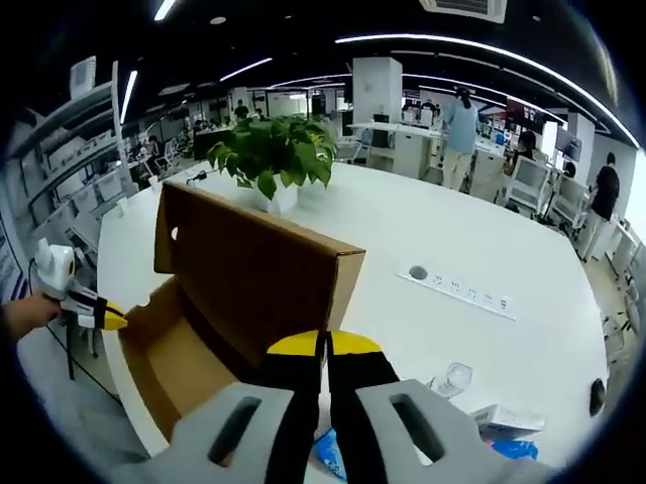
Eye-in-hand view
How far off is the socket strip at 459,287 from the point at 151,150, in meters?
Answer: 5.85 metres
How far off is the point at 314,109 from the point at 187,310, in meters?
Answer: 6.48 metres
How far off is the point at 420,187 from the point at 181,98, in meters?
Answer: 6.81 metres
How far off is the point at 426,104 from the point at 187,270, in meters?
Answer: 5.71 metres
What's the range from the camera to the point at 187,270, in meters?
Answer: The depth is 0.25 metres.
